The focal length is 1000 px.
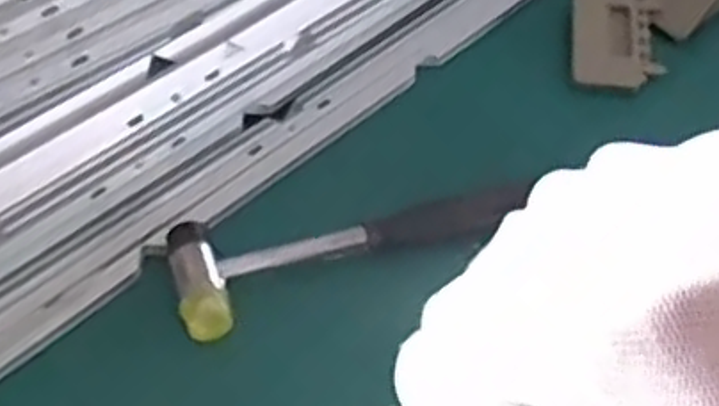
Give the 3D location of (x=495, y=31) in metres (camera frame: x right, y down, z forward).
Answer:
(0.085, -0.108, 0.623)

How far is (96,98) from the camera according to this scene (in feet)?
1.731

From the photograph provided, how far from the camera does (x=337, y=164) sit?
62.2 cm

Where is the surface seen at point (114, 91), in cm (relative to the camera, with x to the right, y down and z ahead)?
(-12.9, -5.9, 53.3)

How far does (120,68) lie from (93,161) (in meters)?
0.050

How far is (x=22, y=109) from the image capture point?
1.646ft

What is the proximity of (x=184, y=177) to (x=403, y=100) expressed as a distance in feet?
0.491

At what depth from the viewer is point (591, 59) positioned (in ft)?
2.052

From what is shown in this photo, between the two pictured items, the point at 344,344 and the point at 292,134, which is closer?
the point at 344,344

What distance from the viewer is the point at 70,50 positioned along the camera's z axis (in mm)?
512

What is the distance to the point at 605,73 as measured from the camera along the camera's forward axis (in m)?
0.619

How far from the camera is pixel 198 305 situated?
1.640 ft

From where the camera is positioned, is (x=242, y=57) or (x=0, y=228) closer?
(x=0, y=228)

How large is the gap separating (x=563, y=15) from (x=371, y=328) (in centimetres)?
25.7

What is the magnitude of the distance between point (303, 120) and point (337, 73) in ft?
0.143

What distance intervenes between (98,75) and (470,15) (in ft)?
0.934

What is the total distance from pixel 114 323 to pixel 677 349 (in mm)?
382

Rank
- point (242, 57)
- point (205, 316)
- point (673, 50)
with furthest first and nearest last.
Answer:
point (673, 50)
point (242, 57)
point (205, 316)

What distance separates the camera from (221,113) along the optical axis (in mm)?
574

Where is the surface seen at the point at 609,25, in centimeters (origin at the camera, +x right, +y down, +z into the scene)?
(16.2, -11.5, 64.2)

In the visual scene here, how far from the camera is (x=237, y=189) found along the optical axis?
0.563 m

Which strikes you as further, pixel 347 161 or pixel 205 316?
pixel 347 161

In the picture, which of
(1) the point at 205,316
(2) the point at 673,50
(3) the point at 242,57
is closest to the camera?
(1) the point at 205,316
